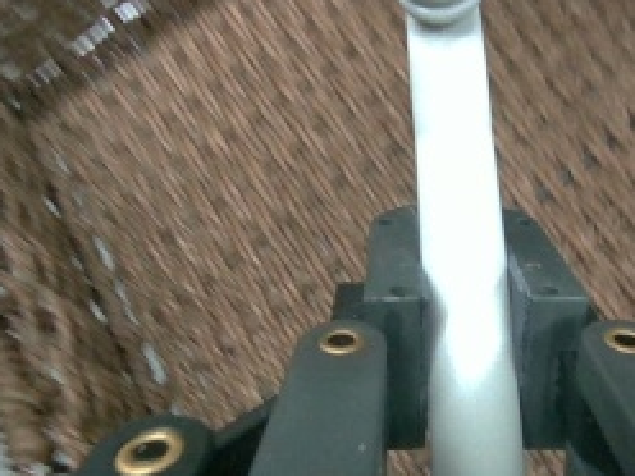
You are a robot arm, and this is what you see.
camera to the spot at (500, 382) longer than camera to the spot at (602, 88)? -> No.
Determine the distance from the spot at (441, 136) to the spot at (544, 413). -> That's roughly 4.8 centimetres.
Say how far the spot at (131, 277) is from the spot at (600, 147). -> I'd say 18.9 centimetres.
